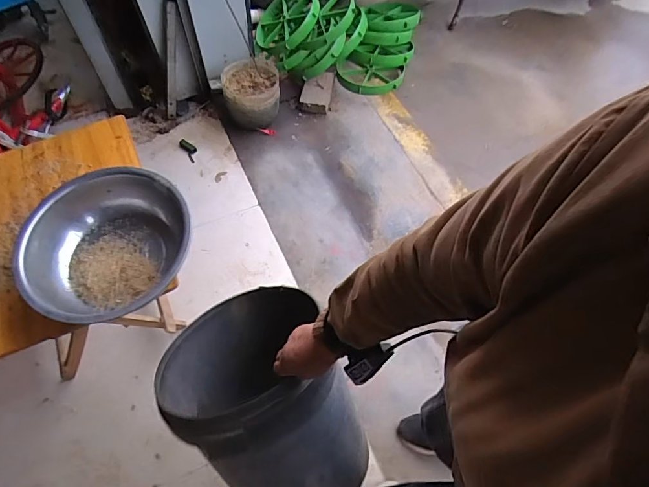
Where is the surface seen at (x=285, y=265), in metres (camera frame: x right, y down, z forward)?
(-0.139, 0.077, 1.426)

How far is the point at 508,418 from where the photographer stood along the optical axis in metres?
0.271

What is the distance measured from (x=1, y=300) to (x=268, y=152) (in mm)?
1050

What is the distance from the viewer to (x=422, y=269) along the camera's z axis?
0.395 m

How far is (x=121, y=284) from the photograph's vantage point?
83.8cm

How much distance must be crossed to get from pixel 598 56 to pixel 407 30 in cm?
88.4

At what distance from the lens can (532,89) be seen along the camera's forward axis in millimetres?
1854

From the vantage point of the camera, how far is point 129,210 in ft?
2.951

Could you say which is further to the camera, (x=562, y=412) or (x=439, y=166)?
(x=439, y=166)

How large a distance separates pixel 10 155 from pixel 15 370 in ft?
2.205

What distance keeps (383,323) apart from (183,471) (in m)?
0.968

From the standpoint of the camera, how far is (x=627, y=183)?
20.3 cm

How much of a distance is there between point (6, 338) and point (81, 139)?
1.703 feet

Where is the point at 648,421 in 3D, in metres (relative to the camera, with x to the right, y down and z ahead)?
(0.136, 0.075, 0.189)

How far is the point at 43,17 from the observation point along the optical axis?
6.168 ft

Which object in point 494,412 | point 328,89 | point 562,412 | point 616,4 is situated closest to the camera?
point 562,412

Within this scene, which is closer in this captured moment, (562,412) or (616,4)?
(562,412)

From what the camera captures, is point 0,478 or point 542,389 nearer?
point 542,389

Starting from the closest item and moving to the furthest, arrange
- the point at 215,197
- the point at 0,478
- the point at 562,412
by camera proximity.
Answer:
the point at 562,412, the point at 0,478, the point at 215,197

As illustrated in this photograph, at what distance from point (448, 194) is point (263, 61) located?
0.926m

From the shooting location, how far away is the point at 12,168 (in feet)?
3.198

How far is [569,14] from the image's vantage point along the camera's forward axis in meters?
2.068

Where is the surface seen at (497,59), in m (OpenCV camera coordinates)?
(0.752, -0.807, 1.900)
